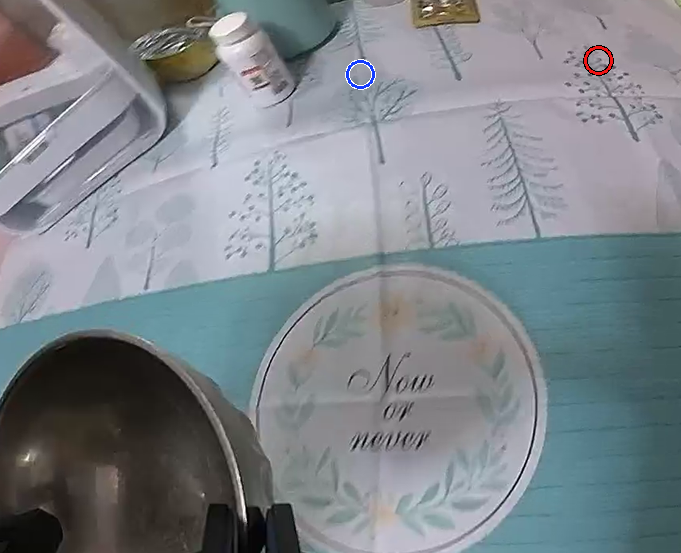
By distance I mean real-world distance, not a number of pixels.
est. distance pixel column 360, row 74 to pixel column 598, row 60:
23.8 centimeters
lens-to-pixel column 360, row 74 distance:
46.2 centimeters
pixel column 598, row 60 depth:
39.2 centimeters
